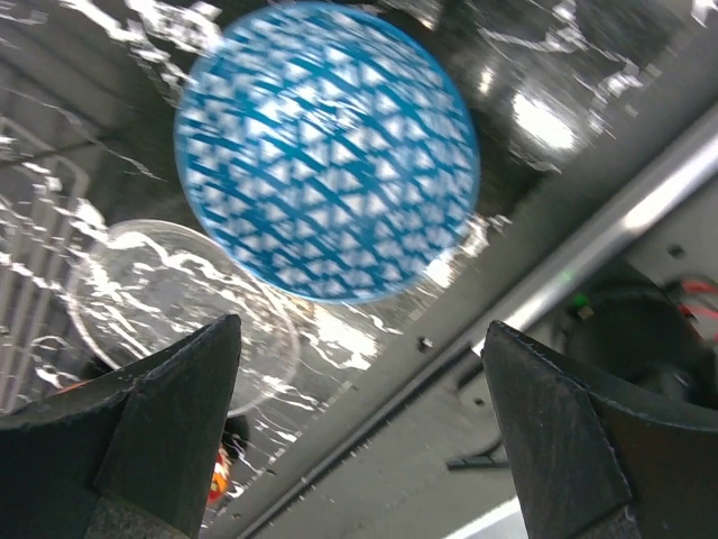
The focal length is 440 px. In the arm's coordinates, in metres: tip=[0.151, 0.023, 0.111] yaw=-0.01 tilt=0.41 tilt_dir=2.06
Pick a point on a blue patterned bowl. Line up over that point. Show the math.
Blue patterned bowl: pixel (328, 152)
Where the gripper would land: (388, 249)
Gap right in the image ≈ -0.035 m
Gap up in the image ≈ 0.037 m
Image right, in the arm's axes = (cos(yaw), sin(yaw)) = (cos(-0.01), sin(-0.01)) = (1.000, -0.010)
Image up, in the arm's axes = (-sin(yaw), cos(yaw)) = (0.010, 1.000)
Move = gap right × image right + gap up × image up = -0.035 × (1.000, -0.010) + 0.037 × (0.010, 1.000) = (-0.035, 0.037) m
Goal = tip + move = (0.151, 0.023) + (-0.035, 0.037) = (0.116, 0.060) m
Distance to move = √((-0.035)² + 0.037²) = 0.051 m
Lined up already (within 0.02 m)? 0.051 ≥ 0.02, so no
